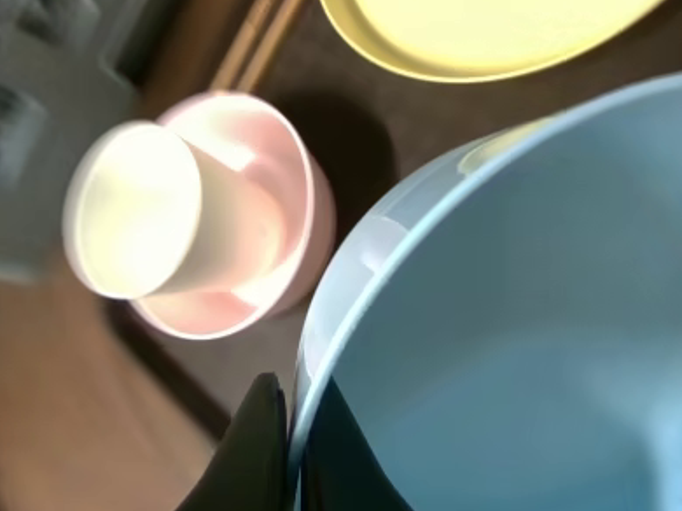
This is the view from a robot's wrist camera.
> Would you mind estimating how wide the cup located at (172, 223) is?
Approximately 0.090 meters.
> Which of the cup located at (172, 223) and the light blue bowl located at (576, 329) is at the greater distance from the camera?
The cup.
